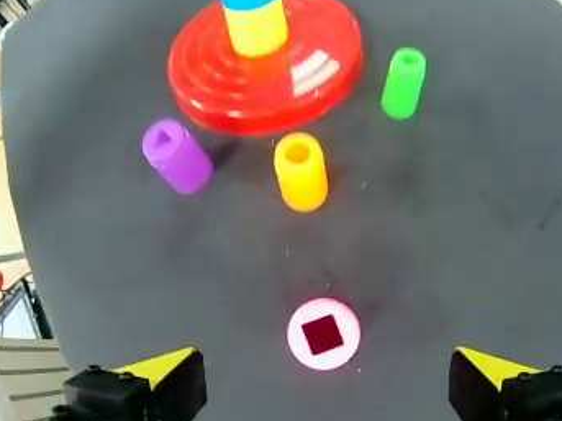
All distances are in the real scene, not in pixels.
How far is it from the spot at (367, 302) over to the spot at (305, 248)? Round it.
approximately 2 inches

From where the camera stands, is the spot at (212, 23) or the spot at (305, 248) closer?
the spot at (305, 248)

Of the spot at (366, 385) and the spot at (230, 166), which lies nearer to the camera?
the spot at (366, 385)

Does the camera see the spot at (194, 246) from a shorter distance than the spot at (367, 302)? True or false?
false

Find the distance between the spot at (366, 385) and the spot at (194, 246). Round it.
approximately 6 inches

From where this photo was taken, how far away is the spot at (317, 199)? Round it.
approximately 9 inches

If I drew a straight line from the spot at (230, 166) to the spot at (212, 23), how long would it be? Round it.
approximately 6 inches

